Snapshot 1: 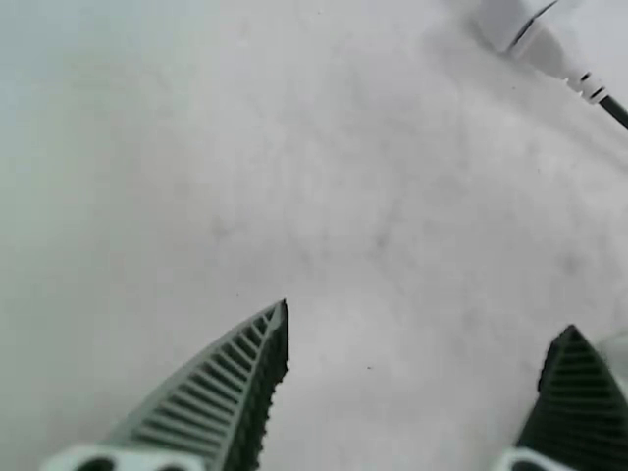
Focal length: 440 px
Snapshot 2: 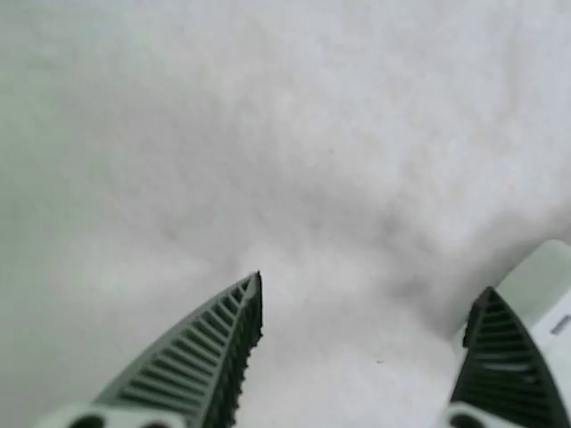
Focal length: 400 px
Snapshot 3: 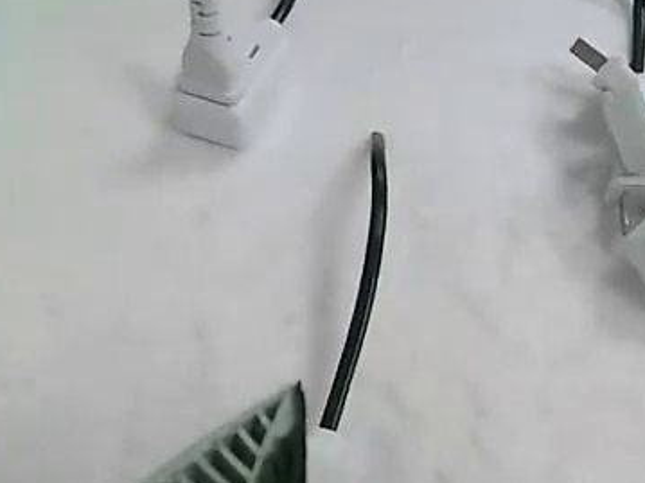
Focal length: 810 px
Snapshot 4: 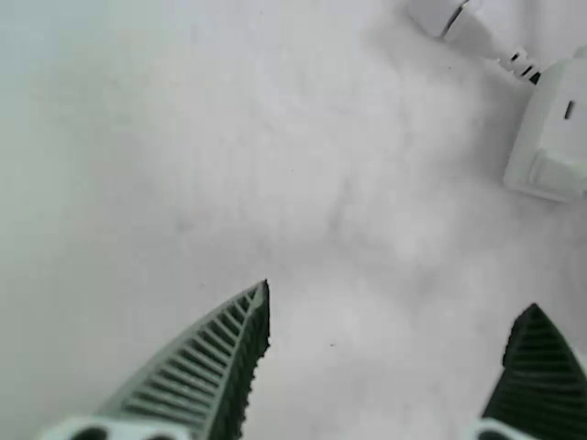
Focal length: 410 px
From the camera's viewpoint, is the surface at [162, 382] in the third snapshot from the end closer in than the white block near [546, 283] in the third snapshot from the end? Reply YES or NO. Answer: YES
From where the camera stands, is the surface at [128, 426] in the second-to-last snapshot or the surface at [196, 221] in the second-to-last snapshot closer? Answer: the surface at [128, 426] in the second-to-last snapshot
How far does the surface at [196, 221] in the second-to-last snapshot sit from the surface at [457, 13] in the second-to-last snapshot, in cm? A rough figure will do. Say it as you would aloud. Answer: fourteen centimetres
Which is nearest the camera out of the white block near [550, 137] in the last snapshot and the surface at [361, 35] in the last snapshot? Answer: the white block near [550, 137] in the last snapshot
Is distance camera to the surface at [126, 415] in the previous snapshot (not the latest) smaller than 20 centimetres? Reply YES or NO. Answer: NO
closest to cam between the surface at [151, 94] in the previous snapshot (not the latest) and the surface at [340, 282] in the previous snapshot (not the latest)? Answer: the surface at [340, 282] in the previous snapshot (not the latest)
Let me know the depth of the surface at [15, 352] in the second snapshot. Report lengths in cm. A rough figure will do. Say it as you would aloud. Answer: fifteen centimetres
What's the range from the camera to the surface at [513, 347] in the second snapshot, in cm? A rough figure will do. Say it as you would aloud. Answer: nine centimetres
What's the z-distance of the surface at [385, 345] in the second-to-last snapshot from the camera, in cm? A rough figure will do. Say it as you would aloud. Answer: twenty-six centimetres
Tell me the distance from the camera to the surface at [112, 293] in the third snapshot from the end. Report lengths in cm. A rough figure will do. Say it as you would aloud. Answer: fourteen centimetres
